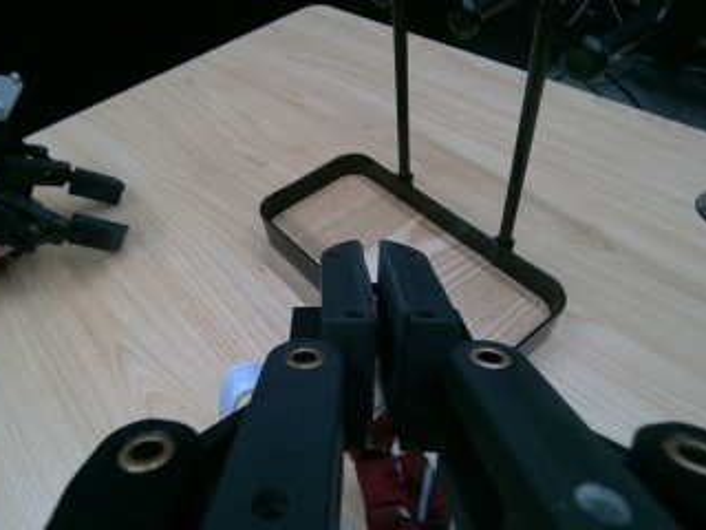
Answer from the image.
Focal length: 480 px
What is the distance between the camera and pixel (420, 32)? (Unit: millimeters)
I'd say 1493 millimetres.
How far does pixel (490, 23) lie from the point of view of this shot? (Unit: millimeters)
Approximately 1502 millimetres.
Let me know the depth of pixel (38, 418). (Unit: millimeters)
Looks like 276 millimetres.
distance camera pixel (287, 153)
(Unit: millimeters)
That's 432 millimetres.
